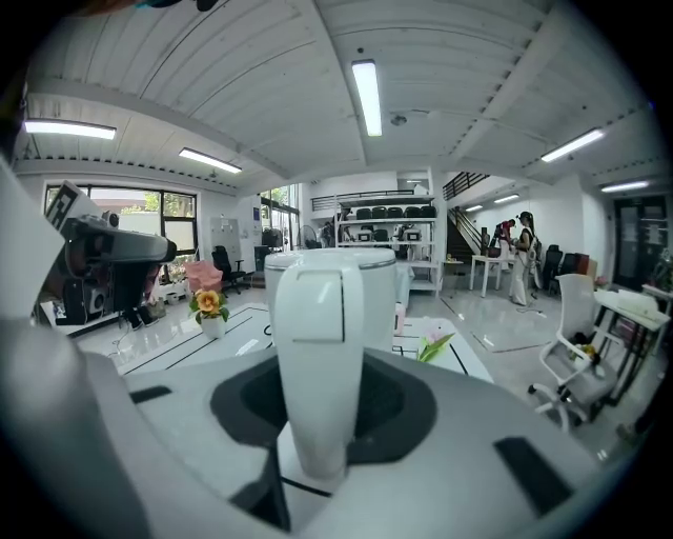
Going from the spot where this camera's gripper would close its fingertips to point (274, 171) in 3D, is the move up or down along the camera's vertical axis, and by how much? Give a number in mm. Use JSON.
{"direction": "up", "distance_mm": 2229}

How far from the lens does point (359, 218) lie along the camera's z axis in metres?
2.891

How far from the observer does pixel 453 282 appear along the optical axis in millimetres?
2880

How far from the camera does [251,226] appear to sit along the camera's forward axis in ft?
15.560

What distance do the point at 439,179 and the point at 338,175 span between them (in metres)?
2.160

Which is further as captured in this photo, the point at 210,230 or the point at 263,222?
the point at 263,222

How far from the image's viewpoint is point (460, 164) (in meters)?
2.348

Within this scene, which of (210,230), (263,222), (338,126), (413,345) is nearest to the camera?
(413,345)

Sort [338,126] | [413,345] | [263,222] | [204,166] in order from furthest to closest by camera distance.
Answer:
[263,222] → [204,166] → [338,126] → [413,345]

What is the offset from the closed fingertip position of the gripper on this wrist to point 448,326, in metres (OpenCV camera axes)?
(0.349, 0.112, 0.273)

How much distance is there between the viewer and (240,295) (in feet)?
10.616

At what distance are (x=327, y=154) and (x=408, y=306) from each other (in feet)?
10.502

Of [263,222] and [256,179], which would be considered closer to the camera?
[256,179]

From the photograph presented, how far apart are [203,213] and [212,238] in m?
0.787

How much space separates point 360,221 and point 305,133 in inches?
70.21

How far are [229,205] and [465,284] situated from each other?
6343mm

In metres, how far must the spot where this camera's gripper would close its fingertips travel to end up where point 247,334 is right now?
0.436

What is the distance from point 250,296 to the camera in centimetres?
315.9

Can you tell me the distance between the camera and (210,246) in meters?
3.321

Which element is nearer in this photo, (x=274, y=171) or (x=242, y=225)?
(x=274, y=171)

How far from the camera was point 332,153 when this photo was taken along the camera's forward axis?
8.958ft

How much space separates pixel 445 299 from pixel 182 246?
591.1 centimetres

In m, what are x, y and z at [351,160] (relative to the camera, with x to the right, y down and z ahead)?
(0.484, -2.367, 3.035)

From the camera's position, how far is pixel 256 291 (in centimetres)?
351.7

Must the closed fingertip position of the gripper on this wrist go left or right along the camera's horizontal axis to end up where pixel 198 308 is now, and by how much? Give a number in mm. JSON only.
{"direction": "left", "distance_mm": 358}

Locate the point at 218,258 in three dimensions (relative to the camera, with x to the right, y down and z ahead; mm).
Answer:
(-2670, -267, 3361)

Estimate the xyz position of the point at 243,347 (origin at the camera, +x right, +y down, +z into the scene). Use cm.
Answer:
(-22.9, 20.9, 36.9)
